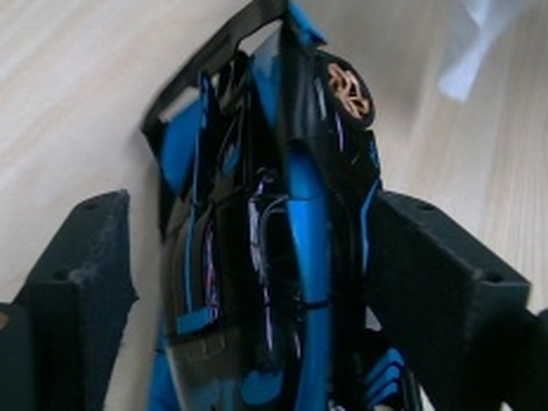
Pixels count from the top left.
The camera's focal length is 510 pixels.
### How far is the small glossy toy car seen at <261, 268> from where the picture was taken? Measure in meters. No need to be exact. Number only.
0.09

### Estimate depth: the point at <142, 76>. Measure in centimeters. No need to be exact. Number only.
20

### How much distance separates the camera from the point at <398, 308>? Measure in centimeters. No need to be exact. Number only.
9

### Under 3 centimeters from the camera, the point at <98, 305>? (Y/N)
N.

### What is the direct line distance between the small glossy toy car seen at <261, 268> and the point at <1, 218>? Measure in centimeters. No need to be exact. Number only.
10

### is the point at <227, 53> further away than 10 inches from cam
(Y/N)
N.

